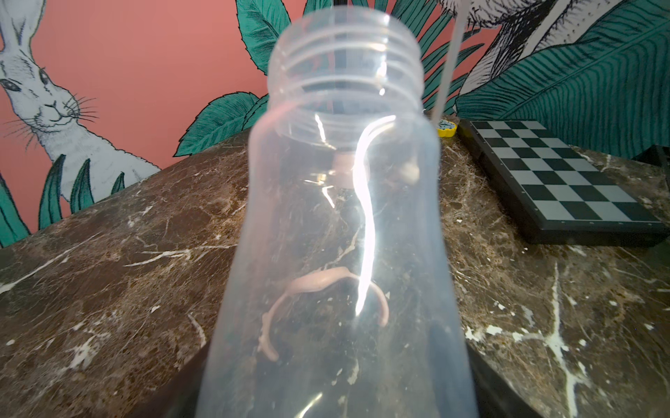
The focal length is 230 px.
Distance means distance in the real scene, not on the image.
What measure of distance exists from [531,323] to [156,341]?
1.234 ft

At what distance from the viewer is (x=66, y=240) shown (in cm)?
33.1

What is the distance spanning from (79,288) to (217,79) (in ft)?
1.373

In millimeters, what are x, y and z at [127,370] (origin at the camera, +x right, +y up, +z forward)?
(-187, -147, 218)

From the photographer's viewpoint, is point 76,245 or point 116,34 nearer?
point 76,245

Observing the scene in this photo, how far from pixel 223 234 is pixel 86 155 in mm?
283

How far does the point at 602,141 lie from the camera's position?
489 mm

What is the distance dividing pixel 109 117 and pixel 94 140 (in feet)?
0.141

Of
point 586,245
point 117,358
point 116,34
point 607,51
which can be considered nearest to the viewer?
point 117,358

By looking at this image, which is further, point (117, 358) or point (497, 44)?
point (497, 44)

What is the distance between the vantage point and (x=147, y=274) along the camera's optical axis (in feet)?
0.946

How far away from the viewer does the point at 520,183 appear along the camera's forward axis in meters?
0.339

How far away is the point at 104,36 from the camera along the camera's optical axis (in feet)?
1.175

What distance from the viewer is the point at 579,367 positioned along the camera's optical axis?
0.208m

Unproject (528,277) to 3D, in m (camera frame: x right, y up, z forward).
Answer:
(0.228, -0.081, 0.269)

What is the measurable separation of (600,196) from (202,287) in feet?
1.717

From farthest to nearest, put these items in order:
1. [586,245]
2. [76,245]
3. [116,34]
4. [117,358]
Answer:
[116,34] > [76,245] > [586,245] > [117,358]

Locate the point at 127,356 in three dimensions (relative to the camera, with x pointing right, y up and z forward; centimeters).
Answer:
(-19.4, -13.9, 22.6)

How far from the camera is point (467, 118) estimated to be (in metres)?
0.625

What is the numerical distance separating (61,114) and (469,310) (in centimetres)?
60.3

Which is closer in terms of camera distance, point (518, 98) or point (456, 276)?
point (456, 276)

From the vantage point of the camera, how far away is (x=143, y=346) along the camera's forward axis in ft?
0.762

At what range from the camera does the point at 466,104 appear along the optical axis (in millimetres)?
611
